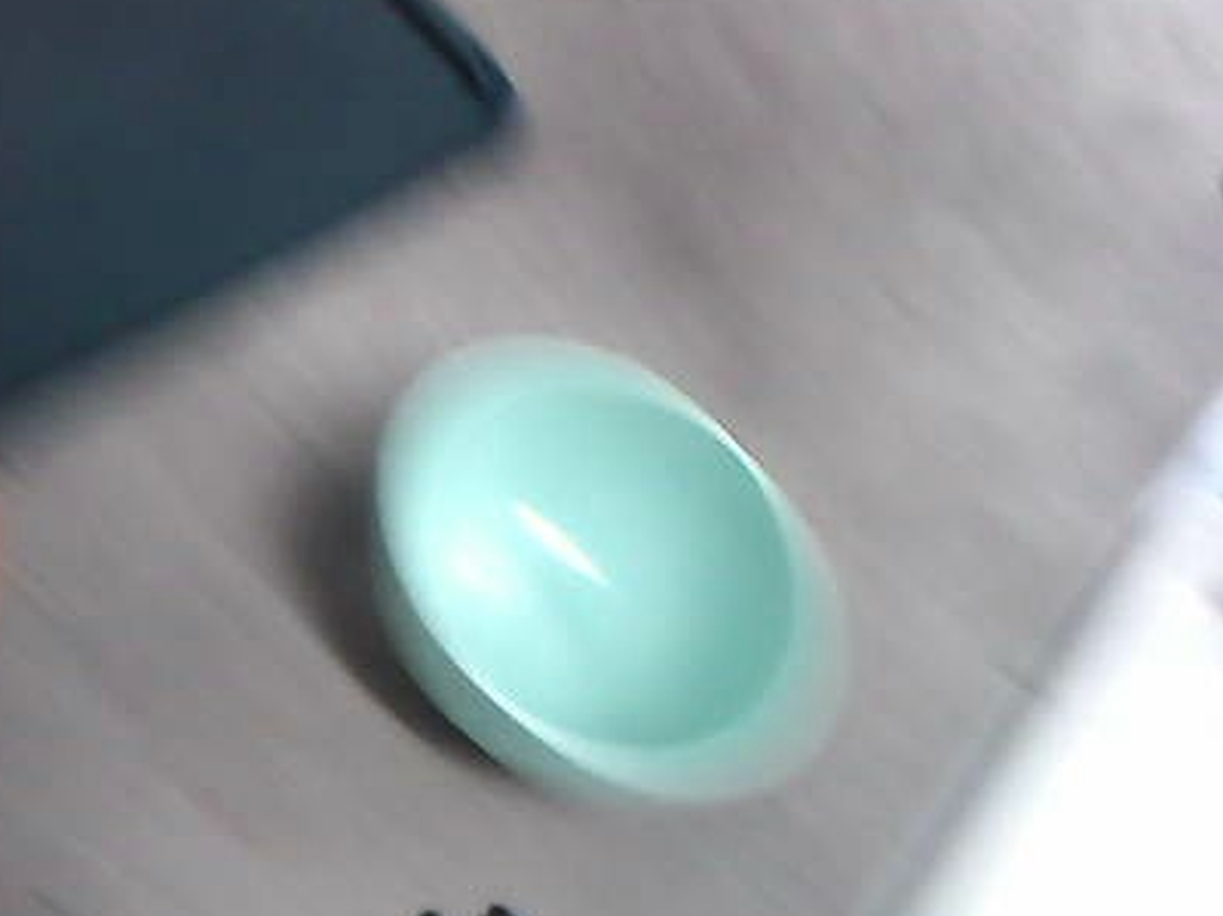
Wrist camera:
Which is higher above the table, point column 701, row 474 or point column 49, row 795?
It's point column 701, row 474.
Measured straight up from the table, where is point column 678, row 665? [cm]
Its height is 1.9cm.
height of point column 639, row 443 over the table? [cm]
Its height is 3.4cm.
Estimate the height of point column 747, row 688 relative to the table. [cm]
It's 4.1cm up.
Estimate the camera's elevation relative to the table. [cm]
The camera is at 32.6cm.
